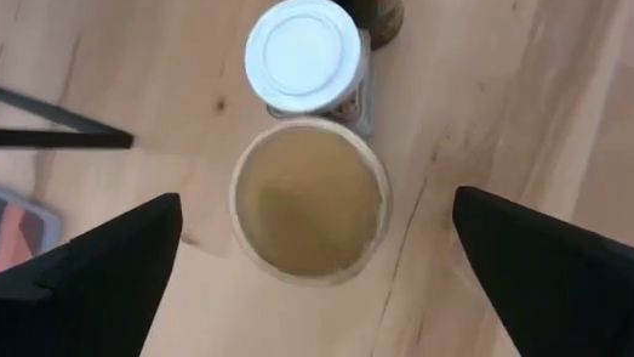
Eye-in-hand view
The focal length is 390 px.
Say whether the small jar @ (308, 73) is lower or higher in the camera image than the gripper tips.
higher
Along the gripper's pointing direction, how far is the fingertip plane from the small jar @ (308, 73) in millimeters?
48
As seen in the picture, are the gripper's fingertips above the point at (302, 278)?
yes
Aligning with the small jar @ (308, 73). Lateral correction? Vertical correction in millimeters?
left 0 / up 30
